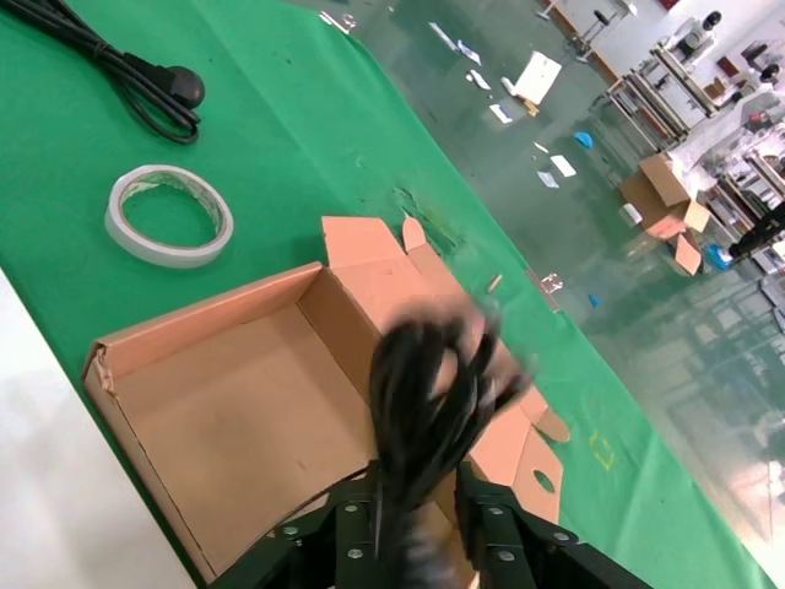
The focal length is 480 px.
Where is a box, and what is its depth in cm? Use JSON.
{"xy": [653, 189], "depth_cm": 360.9}
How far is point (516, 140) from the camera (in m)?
3.165
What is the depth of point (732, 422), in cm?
296.1
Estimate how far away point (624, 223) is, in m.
3.627
